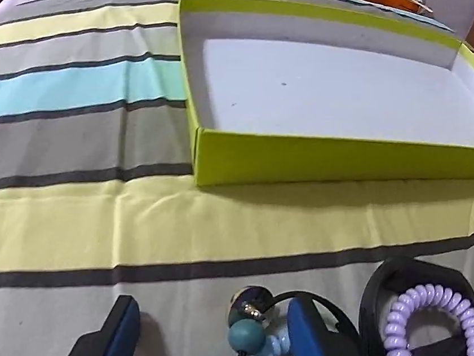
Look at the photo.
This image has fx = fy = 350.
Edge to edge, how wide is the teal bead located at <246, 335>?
Looks like 1.3 centimeters.
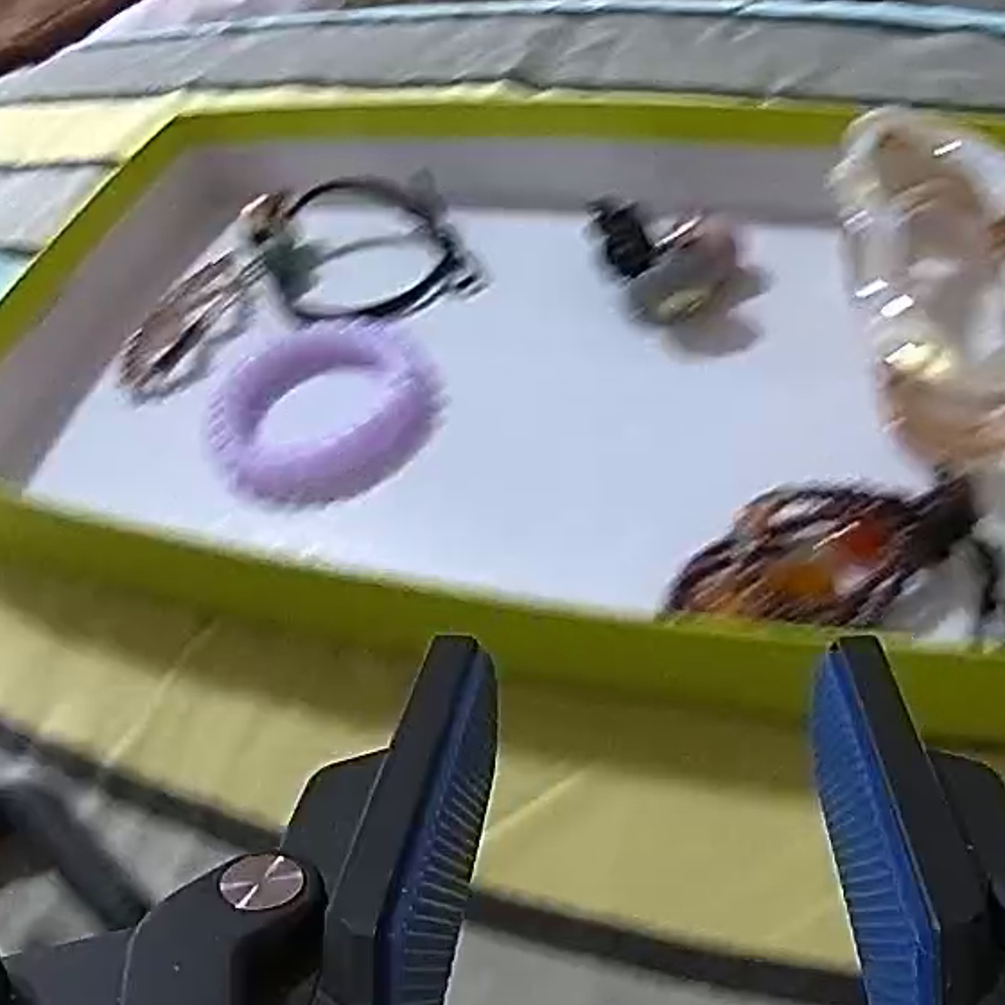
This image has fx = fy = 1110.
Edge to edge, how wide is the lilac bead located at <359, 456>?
Looks like 5.6 centimeters.
